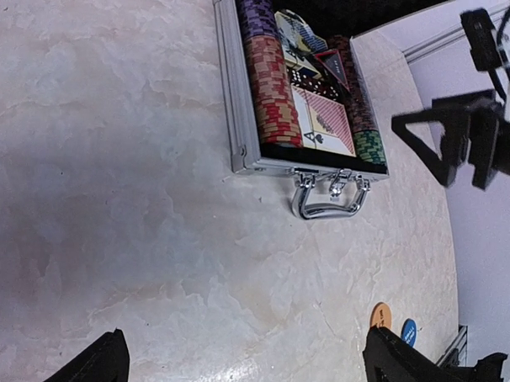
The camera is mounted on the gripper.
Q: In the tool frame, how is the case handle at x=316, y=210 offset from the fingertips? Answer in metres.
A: Using the gripper's own axes, the move from the fingertips to the case handle at x=316, y=210 is 0.070 metres to the right, 0.039 metres down and 0.178 metres forward.
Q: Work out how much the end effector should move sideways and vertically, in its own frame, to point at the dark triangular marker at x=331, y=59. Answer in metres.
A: The alignment correction needed for the dark triangular marker at x=331, y=59 in the gripper frame is 0.103 metres to the right and 0.101 metres up.
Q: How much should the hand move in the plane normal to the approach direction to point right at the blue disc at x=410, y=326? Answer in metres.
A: The sideways and vertical offset from the gripper's axis to the blue disc at x=410, y=326 is 0.243 metres to the right and 0.230 metres down.
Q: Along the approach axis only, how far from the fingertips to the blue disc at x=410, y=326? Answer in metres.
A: Projected onto the approach axis, the distance from the fingertips to the blue disc at x=410, y=326 comes to 0.179 metres.
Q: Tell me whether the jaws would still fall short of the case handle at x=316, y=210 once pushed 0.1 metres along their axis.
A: yes
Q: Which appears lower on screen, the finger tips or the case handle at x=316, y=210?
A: The finger tips are lower in the image.
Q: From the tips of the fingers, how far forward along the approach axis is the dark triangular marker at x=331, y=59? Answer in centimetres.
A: The fingertips would draw even with the dark triangular marker at x=331, y=59 after a forward move of 28.2 centimetres.
